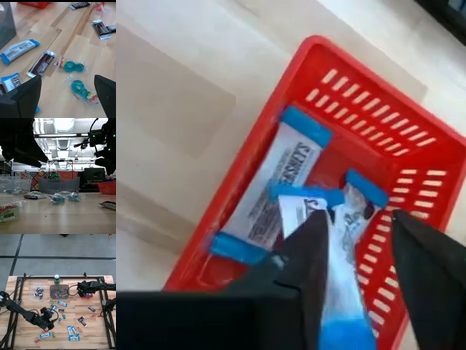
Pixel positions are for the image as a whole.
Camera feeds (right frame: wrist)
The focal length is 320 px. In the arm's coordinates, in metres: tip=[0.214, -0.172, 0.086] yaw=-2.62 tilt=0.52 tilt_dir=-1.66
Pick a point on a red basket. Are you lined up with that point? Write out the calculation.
Red basket: at (416, 160)
Spot straight below the gripper: (305, 208)
Gap right in the image ~ 0.070 m
Gap up in the image ~ 0.032 m
Image right, in the arm's axes = (cos(yaw), sin(yaw)) = (cos(-2.62), sin(-2.62)) = (-0.867, -0.498)
Image up, in the arm's axes = (-sin(yaw), cos(yaw)) = (0.498, -0.867)
Move = gap right * image right + gap up * image up = 0.070 * (-0.867, -0.498) + 0.032 * (0.498, -0.867) = (-0.045, -0.063) m
Goal = tip + move = (0.214, -0.172) + (-0.045, -0.063) = (0.169, -0.235) m
Distance to move = sqrt((-0.045)**2 + (-0.063)**2) = 0.077 m
Lined up (within 0.02 m)? 0.077 >= 0.02, so no
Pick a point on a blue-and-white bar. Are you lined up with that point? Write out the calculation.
Blue-and-white bar: at (337, 277)
Spot straight below the gripper: (305, 208)
Gap right in the image ~ 0.010 m
Gap up in the image ~ -0.035 m
Image right, in the arm's axes = (cos(yaw), sin(yaw)) = (cos(-2.62), sin(-2.62)) = (-0.867, -0.498)
Image up, in the arm's axes = (-sin(yaw), cos(yaw)) = (0.498, -0.867)
Move = gap right * image right + gap up * image up = 0.010 * (-0.867, -0.498) + (-0.035) * (0.498, -0.867) = (-0.026, 0.025) m
Goal = tip + move = (0.214, -0.172) + (-0.026, 0.025) = (0.188, -0.147) m
Distance to move = sqrt((-0.026)**2 + 0.025**2) = 0.036 m
Lined up (within 0.02 m)? 0.036 >= 0.02, so no
